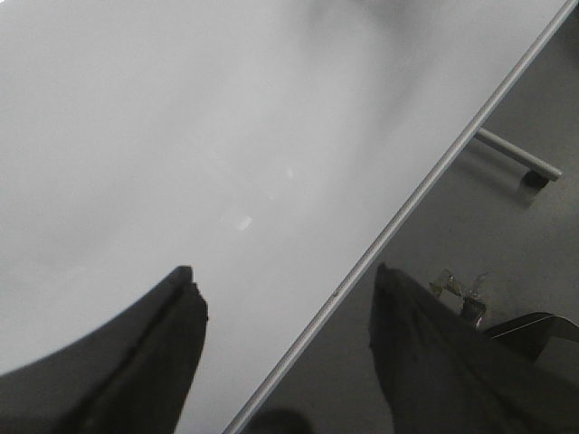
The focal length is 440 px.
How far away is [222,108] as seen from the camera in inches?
12.81

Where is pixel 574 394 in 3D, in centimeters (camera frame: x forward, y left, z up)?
(7.0, -4.5, -3.1)

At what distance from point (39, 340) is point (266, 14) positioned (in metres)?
0.272

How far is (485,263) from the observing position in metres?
1.058

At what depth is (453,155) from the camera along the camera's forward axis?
48.9 cm

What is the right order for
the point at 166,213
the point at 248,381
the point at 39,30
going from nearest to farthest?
1. the point at 39,30
2. the point at 166,213
3. the point at 248,381

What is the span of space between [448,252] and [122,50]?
963 mm

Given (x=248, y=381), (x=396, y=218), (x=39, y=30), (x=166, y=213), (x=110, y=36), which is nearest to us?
(x=39, y=30)

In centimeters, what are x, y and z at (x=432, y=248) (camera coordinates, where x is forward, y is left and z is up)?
(108.6, -34.7, -12.0)

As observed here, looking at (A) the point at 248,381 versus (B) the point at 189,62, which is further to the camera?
(A) the point at 248,381

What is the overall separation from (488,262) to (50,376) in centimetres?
111.3

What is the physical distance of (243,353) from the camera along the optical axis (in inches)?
15.58

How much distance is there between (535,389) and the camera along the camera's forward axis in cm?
7.2

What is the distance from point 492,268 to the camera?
1.051m

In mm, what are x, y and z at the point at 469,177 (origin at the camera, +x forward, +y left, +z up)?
(1151, -462, 54)

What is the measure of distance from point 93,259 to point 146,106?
4.31 inches

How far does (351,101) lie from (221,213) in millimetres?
150

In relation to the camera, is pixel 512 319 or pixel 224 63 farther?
pixel 512 319

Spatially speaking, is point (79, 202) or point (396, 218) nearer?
point (79, 202)

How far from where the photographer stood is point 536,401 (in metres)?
0.069

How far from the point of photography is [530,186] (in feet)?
3.677

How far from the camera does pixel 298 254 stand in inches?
15.86

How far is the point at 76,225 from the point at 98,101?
0.081 metres
